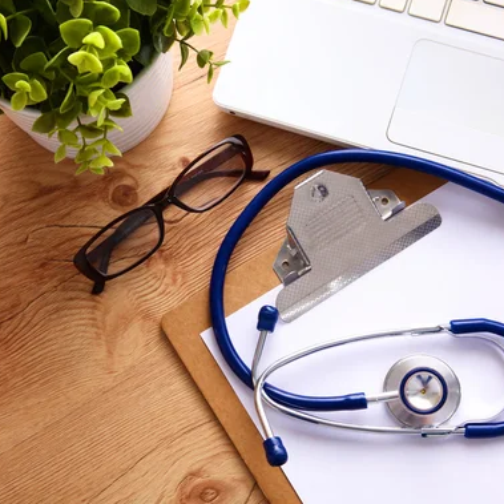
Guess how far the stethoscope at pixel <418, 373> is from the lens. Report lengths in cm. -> approximately 68.7 centimetres
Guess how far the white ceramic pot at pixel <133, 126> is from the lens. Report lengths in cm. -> approximately 68.8 centimetres
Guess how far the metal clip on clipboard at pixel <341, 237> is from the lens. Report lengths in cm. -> approximately 71.2 centimetres
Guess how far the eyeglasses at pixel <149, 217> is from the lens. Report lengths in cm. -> approximately 71.4 centimetres
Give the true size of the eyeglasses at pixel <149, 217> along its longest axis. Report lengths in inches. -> approximately 5.2 inches
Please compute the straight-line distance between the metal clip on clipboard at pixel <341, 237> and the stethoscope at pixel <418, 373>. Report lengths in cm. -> approximately 9.8 centimetres
